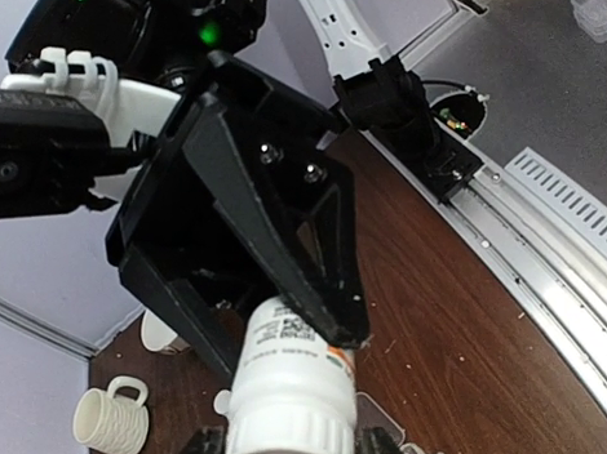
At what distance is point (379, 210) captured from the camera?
0.543m

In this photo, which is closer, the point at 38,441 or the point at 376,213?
the point at 376,213

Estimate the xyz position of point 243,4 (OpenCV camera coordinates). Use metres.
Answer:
(-0.034, -0.129, 0.228)

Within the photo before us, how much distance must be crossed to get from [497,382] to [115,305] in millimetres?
732

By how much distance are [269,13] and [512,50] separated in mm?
358

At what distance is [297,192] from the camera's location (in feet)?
0.485

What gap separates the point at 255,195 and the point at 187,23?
0.491 feet

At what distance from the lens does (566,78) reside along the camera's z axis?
45.1cm

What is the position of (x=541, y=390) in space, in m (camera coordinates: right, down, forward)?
(0.202, 0.138, 0.313)

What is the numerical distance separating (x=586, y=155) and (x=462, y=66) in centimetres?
25.7

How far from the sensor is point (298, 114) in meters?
0.163

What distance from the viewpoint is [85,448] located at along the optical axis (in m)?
0.675

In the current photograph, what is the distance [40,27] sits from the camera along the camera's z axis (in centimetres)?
15.4

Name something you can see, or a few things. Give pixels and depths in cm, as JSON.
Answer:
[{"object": "cap", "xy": [289, 423], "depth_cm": 8.3}]

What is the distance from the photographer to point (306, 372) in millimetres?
97

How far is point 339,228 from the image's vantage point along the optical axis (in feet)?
0.468

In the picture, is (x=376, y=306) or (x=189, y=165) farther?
(x=376, y=306)

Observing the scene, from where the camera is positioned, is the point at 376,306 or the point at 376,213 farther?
the point at 376,213
